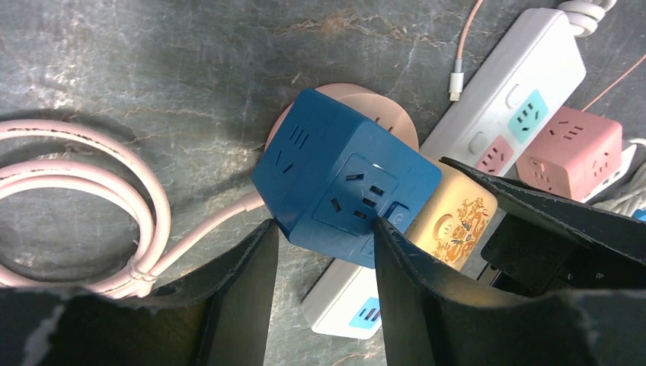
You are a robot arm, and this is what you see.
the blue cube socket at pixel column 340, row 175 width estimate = 7.5 cm.
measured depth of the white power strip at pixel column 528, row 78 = 23.7 cm.
